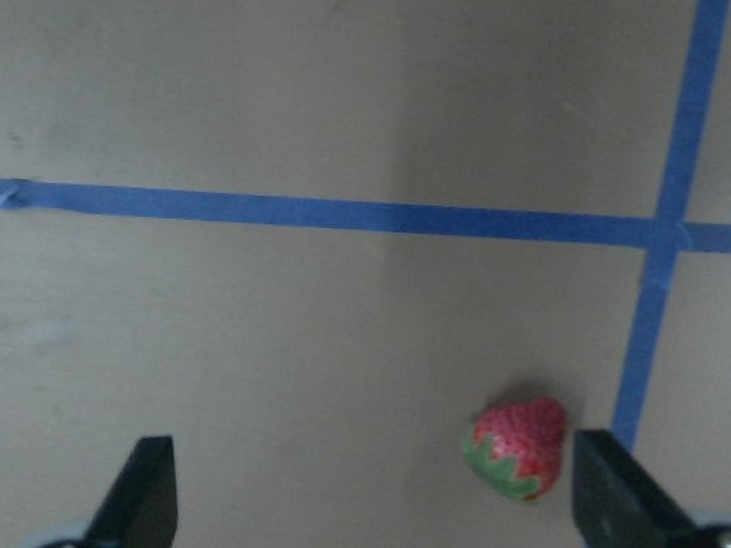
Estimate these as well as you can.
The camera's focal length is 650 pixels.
1. fingertips—the strawberry at (513, 450) distance?
Approximately 71 millimeters
